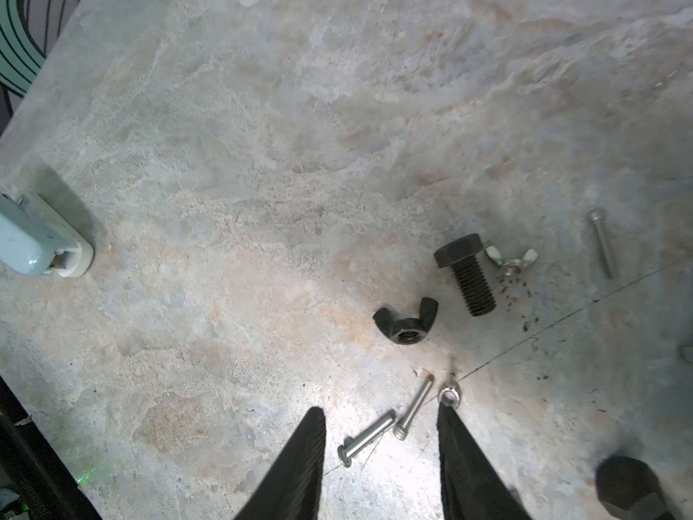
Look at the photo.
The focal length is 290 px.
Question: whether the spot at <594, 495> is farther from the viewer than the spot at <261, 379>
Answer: No.

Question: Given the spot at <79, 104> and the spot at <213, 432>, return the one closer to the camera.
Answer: spot at <213, 432>

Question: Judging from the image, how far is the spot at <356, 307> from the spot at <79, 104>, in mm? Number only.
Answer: 317

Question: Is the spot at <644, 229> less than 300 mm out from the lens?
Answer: Yes.

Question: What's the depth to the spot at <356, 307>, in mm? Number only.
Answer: 187

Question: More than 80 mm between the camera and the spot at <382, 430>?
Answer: Yes.

